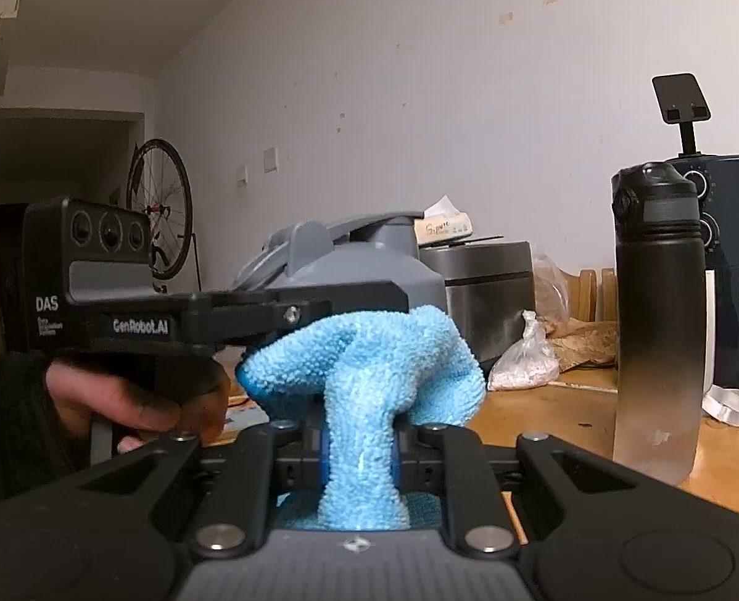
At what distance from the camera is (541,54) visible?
0.951 meters

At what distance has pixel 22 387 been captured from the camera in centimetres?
20.6

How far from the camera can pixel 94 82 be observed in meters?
2.284

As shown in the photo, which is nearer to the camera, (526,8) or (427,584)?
(427,584)

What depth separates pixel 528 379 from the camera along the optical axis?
61.4 centimetres

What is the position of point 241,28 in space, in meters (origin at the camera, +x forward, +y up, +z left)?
(1.824, 1.278, 0.593)

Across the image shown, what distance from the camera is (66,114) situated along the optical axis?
2.227m

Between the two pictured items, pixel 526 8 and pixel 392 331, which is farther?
pixel 526 8

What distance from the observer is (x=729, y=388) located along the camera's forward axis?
1.375 feet

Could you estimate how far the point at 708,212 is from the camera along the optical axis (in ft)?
1.366

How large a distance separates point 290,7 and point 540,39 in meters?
1.115

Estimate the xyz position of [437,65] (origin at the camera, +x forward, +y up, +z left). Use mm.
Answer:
(1165, 660, -195)

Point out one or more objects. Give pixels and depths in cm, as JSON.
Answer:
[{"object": "blue microfibre cloth", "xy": [367, 364], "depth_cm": 11.1}]

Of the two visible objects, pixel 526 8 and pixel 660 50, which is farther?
pixel 526 8

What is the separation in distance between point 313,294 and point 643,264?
247mm

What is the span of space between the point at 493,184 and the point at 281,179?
0.900 meters

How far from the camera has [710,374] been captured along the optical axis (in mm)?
385

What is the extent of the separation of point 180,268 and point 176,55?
1.376 metres
